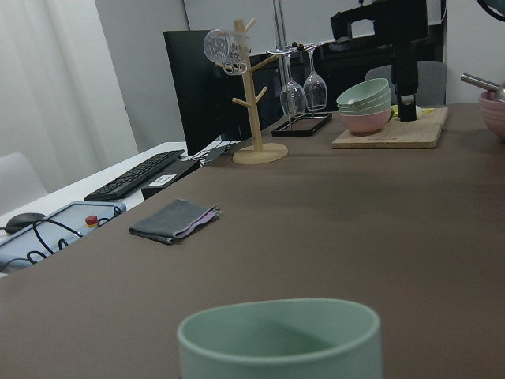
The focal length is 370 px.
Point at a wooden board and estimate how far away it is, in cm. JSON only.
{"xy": [420, 133], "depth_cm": 87.2}
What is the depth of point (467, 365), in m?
0.31
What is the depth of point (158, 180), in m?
1.04
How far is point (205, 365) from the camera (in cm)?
14.5
